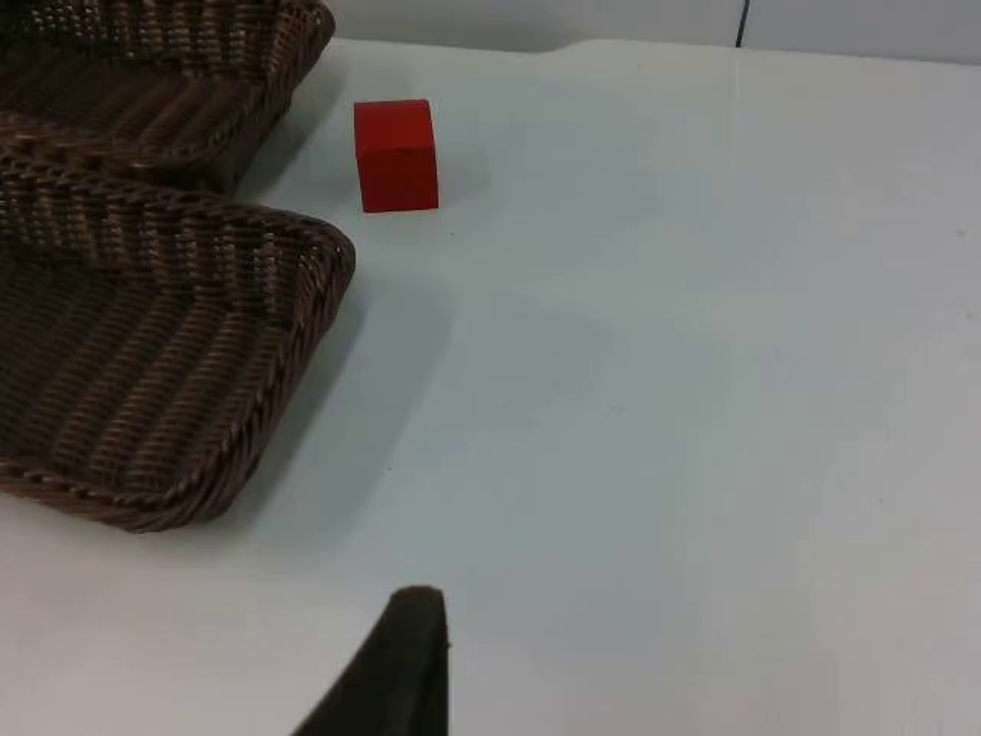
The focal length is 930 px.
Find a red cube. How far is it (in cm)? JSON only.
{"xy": [397, 154], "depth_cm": 56.4}
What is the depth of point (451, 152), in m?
0.641
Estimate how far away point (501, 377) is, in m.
0.507
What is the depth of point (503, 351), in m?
0.520
